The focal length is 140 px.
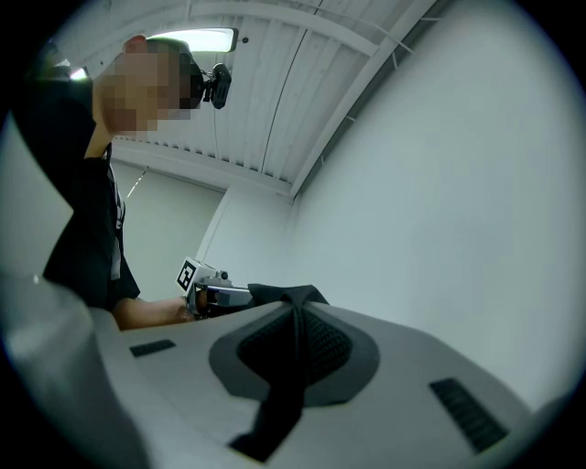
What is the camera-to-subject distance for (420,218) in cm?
33.6

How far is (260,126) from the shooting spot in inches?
51.64

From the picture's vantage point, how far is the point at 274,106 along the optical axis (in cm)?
108.8

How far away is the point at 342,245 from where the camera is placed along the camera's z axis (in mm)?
689

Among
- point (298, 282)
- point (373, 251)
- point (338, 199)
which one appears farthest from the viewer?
point (298, 282)

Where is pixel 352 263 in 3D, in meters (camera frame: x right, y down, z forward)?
(0.235, 0.130, 0.575)

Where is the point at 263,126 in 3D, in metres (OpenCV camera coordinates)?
(-0.393, -1.204, 1.311)

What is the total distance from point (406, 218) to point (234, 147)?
6.673 feet

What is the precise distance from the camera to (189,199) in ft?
5.608

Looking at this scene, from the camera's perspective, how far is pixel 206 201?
5.898ft

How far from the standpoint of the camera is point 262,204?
1921 mm

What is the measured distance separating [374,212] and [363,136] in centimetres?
66.8

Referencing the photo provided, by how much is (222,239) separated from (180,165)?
1422mm

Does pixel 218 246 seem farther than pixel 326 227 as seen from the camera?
Yes

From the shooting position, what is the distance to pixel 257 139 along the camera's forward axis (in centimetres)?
147.4

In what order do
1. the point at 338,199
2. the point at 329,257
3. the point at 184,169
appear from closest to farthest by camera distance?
the point at 329,257 < the point at 338,199 < the point at 184,169

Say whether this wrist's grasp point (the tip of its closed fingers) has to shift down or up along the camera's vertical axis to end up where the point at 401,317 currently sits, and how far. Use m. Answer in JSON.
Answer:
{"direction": "down", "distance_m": 0.176}

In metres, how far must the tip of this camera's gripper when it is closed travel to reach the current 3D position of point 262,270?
1.601

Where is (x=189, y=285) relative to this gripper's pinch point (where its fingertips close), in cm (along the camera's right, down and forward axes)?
(-20.2, 4.7, 11.2)

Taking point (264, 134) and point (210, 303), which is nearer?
point (210, 303)

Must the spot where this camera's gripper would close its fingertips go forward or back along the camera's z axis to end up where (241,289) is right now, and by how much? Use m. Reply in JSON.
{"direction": "forward", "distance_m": 0.113}

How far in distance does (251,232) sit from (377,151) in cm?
156.9

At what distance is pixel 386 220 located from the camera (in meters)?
0.468

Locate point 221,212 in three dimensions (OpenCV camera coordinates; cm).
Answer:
(-100.4, -27.0, 166.1)

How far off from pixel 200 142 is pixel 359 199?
86.85 inches

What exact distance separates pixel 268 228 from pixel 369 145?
147.4cm
